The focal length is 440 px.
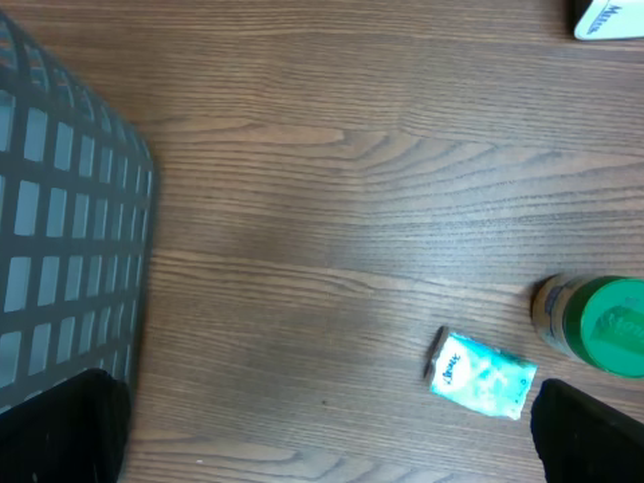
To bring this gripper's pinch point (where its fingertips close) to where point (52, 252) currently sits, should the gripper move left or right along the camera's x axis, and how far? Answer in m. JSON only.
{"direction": "left", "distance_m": 0.144}

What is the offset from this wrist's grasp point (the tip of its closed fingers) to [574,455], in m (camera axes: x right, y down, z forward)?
(0.047, 0.006, -0.015)

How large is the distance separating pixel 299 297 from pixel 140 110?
22.7cm

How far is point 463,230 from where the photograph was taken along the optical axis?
0.373 m

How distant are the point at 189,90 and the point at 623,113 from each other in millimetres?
380

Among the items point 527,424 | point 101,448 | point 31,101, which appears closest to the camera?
point 101,448

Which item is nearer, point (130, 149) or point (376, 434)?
point (130, 149)

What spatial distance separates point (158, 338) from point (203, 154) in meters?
0.171

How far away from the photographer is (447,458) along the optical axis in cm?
36.9

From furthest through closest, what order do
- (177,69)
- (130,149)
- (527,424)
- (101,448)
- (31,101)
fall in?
(177,69) → (527,424) → (130,149) → (31,101) → (101,448)

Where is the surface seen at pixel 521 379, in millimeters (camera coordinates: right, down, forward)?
(155, 107, 336)

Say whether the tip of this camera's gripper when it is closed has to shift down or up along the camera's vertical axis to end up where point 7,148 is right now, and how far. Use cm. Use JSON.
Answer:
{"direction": "up", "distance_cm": 7.5}

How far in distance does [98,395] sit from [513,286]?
1.141 feet

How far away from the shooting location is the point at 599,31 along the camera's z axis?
352 mm

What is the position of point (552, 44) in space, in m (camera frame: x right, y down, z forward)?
(0.199, -0.170, 0.372)

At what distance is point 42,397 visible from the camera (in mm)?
77

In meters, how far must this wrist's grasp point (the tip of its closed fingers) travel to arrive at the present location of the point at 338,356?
0.293

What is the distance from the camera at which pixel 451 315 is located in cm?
37.2

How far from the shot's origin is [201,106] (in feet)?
1.307

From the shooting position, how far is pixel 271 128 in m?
0.392

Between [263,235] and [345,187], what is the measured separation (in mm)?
84

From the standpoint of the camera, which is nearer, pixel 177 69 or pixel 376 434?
pixel 376 434

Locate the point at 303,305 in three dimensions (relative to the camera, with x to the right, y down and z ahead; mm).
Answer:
(-16, 56, 384)

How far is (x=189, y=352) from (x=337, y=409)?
5.56 inches

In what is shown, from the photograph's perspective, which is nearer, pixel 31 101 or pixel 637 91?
pixel 31 101

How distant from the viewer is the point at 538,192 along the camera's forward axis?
369mm

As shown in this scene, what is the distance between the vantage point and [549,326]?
1.079 feet
